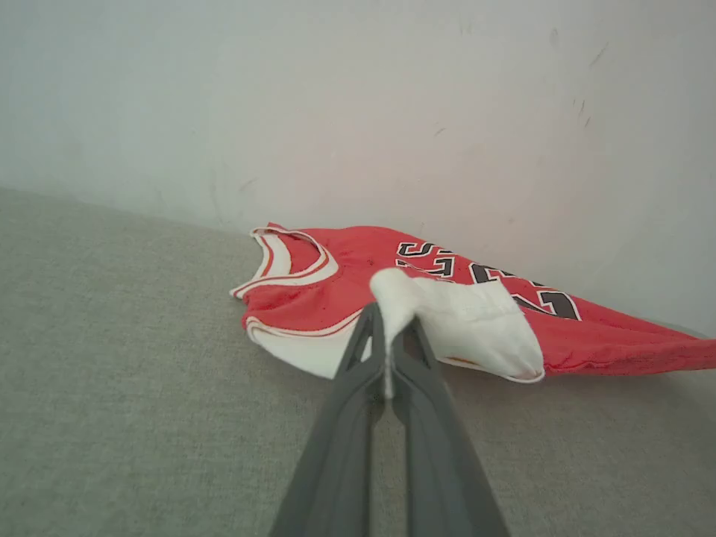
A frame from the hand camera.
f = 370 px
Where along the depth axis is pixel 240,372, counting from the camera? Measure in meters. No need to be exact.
about 0.22 m
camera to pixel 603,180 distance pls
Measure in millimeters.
about 473 mm
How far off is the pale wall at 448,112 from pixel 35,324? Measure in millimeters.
about 400 mm
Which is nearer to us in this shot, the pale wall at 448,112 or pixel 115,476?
pixel 115,476
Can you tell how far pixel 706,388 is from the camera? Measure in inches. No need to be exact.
about 13 in
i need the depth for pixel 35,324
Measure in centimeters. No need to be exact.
about 21 cm
